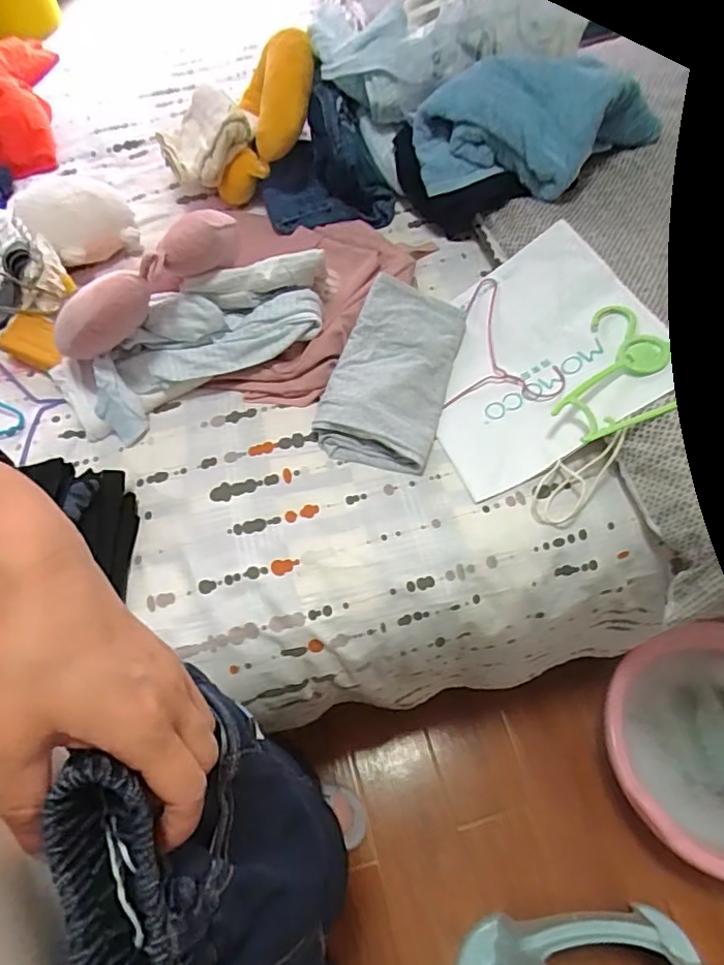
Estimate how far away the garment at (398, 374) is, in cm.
78.7
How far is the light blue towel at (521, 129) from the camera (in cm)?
94.7
